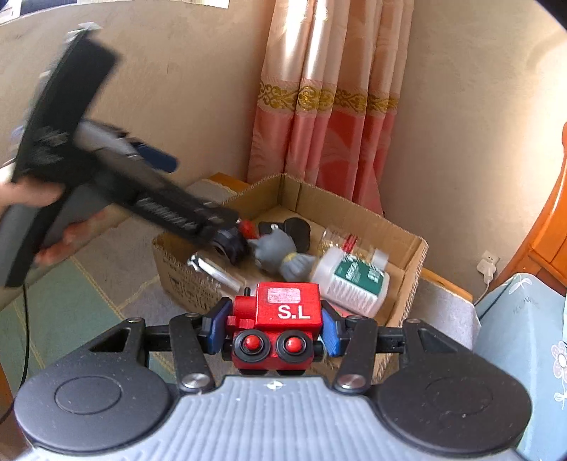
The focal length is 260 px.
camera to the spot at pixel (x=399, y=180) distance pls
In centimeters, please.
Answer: Looks like 96.9 cm.
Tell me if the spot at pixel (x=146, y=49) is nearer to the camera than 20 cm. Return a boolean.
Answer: false
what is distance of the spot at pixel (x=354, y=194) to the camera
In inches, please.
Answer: About 31.1 in from the camera.
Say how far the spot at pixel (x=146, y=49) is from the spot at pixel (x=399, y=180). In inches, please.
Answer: approx 38.8 in
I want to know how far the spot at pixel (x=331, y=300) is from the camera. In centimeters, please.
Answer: I'd say 29.1 cm.
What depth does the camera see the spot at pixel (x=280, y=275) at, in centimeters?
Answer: It's 32.1 cm away.
